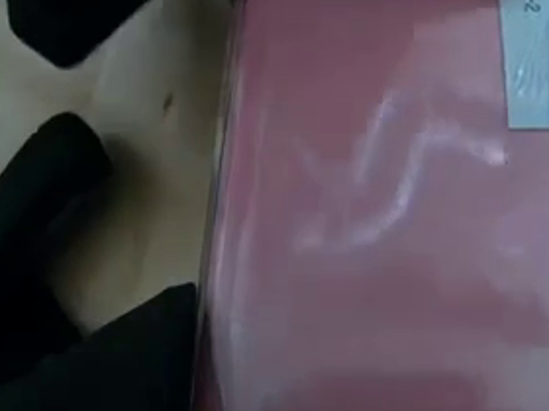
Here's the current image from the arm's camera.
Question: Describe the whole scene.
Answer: A flat pink item with a shiny, clear plastic-like surface fills the right side of the view, with part of a pale label at its upper right corner. It lies on a light wooden-looking surface. Dark gripper parts show along the left edge.

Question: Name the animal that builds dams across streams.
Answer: The beaver

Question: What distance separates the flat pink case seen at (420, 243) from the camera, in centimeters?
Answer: 10.2 cm

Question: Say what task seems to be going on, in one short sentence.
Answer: A gripper seems to be reaching for or handling a flat, shiny pink item.

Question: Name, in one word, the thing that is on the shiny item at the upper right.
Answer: Label

